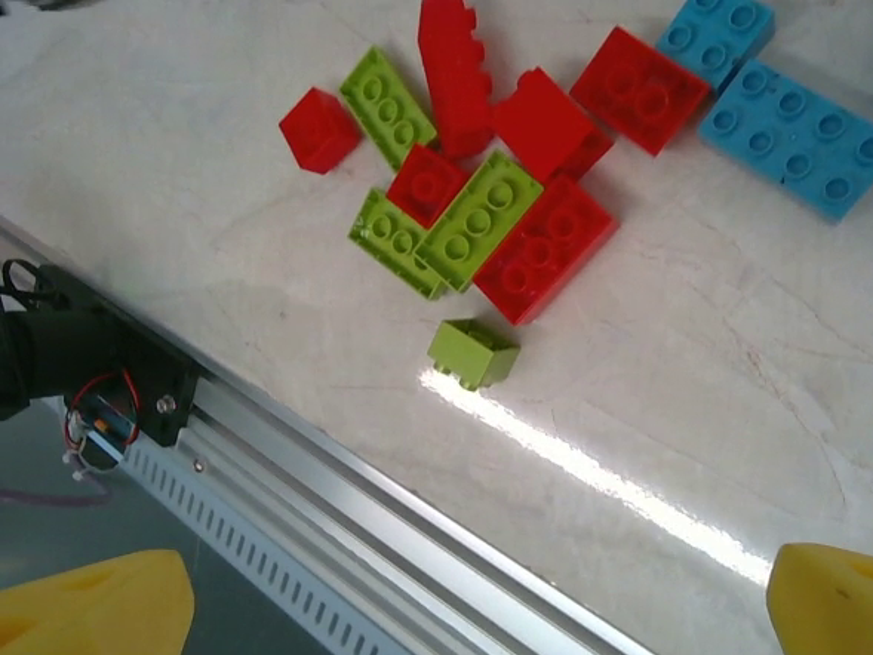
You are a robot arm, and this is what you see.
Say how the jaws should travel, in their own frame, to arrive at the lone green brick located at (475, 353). 0.001 m right, 0.045 m down, 0.175 m forward
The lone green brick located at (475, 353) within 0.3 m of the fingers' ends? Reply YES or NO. YES
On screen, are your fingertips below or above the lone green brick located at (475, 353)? below
